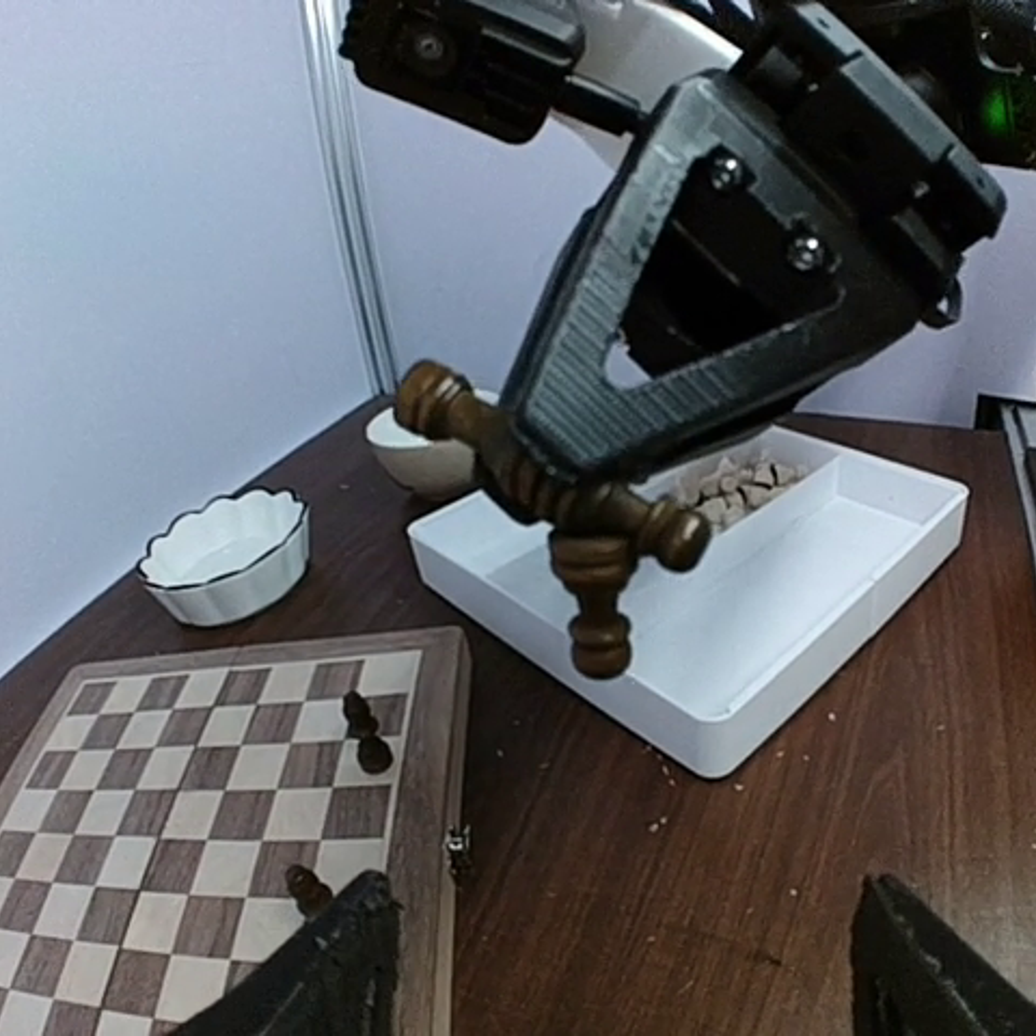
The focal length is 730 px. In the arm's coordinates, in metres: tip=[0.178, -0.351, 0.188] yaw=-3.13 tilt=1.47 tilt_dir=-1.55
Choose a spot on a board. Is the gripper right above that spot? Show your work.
Board: pixel (113, 896)
Where the gripper would land: below the picture
Offset right in the picture ≈ -0.249 m
Offset up in the picture ≈ 0.076 m
Picture right, in the arm's axes = (cos(yaw), sin(yaw)) = (cos(-3.13), sin(-3.13)) = (-1.000, -0.012)
Picture up, in the arm's axes = (-sin(yaw), cos(yaw)) = (0.012, -1.000)
Move = offset right · picture right + offset up · picture up = -0.249 · (-1.000, -0.012) + 0.076 · (0.012, -1.000) = (0.250, -0.073) m
Target = tip + move = (0.178, -0.351) + (0.250, -0.073) = (0.428, -0.424) m
Length of the move = √(0.250² + (-0.073)²) = 0.260 m
Lined up (within 0.02 m)? 0.260 ≥ 0.02, so no
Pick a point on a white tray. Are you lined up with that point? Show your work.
White tray: pixel (745, 635)
Where the gripper would land: below the picture
Offset right in the picture ≈ 0.048 m
Offset up in the picture ≈ 0.269 m
Picture right, in the arm's axes = (cos(yaw), sin(yaw)) = (cos(-3.13), sin(-3.13)) = (-1.000, -0.012)
Picture up, in the arm's axes = (-sin(yaw), cos(yaw)) = (0.012, -1.000)
Move = offset right · picture right + offset up · picture up = 0.048 · (-1.000, -0.012) + 0.269 · (0.012, -1.000) = (-0.045, -0.270) m
Target = tip + move = (0.178, -0.351) + (-0.045, -0.270) = (0.133, -0.621) m
Length of the move = √((-0.045)² + (-0.270)²) = 0.274 m
Lined up (within 0.02 m)? 0.274 ≥ 0.02, so no
